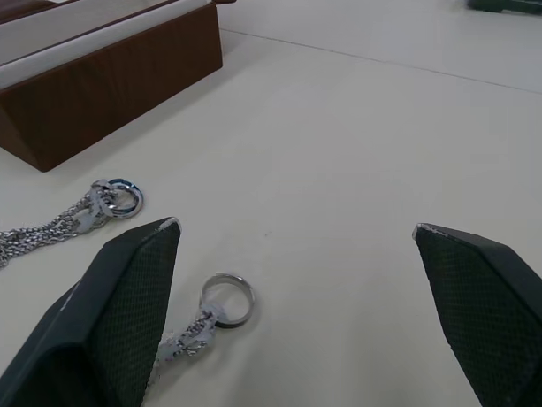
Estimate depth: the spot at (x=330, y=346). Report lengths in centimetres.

12.1 cm

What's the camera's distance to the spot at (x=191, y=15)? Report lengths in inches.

9.7 in

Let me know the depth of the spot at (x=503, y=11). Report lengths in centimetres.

38.4 cm

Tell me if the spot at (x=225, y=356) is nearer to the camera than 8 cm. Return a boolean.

false

